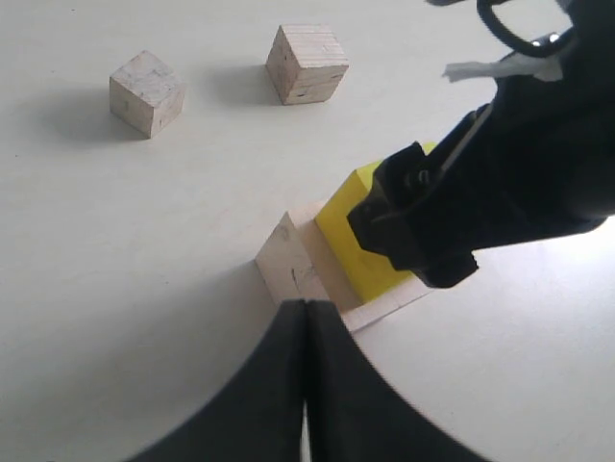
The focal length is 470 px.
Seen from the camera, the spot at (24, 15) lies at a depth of 383 mm.
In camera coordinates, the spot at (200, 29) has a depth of 442 mm.
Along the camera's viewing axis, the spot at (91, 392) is 279 mm out.
